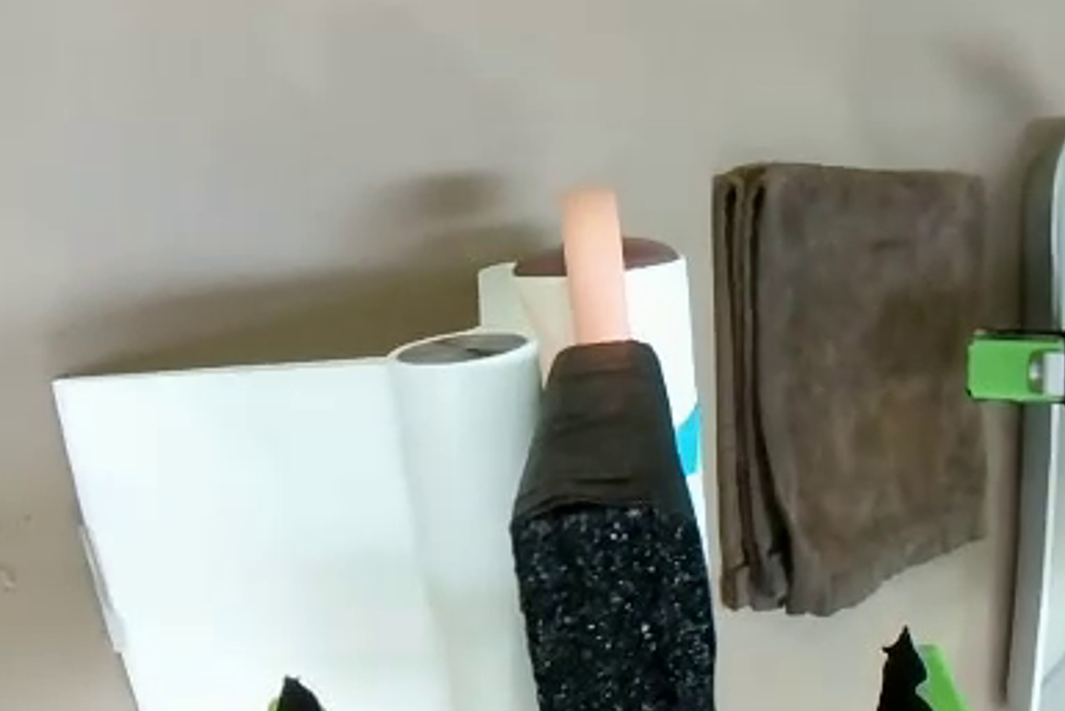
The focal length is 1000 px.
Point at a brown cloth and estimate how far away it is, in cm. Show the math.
Position in the image: (847, 269)
Edge pixels: (849, 170), (849, 604)
Apparent size = 604 − 170 = 434 px
Actual size ≈ 16.4 cm
Depth = focal length × actual size ÷ apparent size = 1000 × 16.4 ÷ 434 = 37.8 cm
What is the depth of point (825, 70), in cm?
34.2
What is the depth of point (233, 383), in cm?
18.4
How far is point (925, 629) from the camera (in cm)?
45.7
